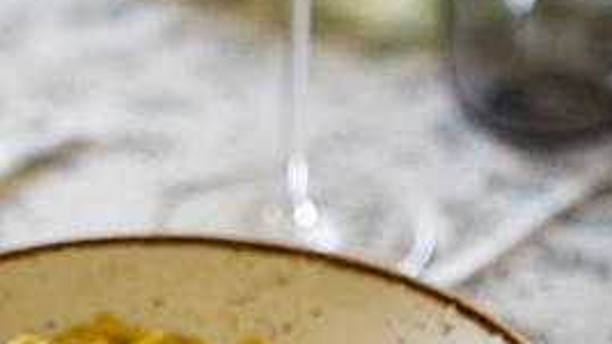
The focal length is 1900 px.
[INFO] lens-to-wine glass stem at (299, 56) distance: 0.60 m
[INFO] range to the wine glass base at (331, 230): 0.61 m
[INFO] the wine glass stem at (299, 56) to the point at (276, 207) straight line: 0.05 m
